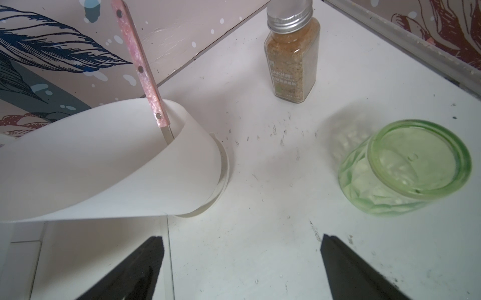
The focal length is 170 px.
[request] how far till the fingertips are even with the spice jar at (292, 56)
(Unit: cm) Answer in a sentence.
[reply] The fingertips would draw even with the spice jar at (292, 56) after a forward move of 14.1 cm.
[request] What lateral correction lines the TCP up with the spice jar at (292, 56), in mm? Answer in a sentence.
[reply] The off-center distance of the spice jar at (292, 56) from the gripper centerline is 53 mm right.
